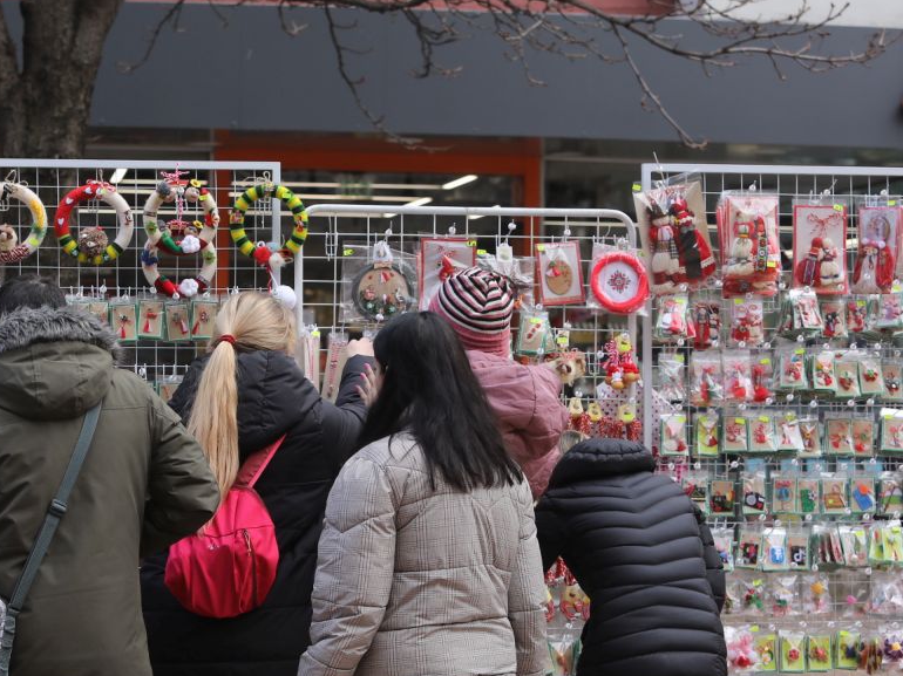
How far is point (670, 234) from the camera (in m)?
5.523
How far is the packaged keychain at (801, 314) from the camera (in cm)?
557.8
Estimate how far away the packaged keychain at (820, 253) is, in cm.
561.7
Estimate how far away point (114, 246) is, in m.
5.363
